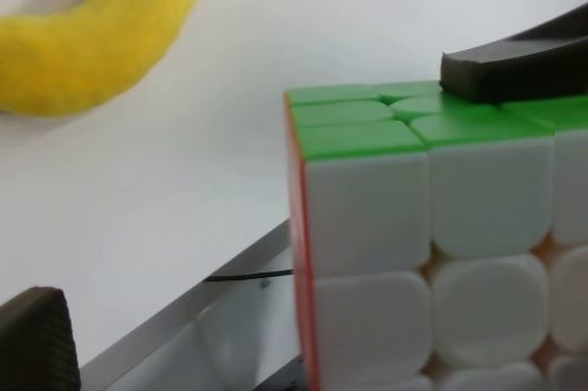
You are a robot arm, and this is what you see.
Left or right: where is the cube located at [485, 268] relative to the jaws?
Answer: Right.
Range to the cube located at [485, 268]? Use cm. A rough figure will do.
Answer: 11 cm.
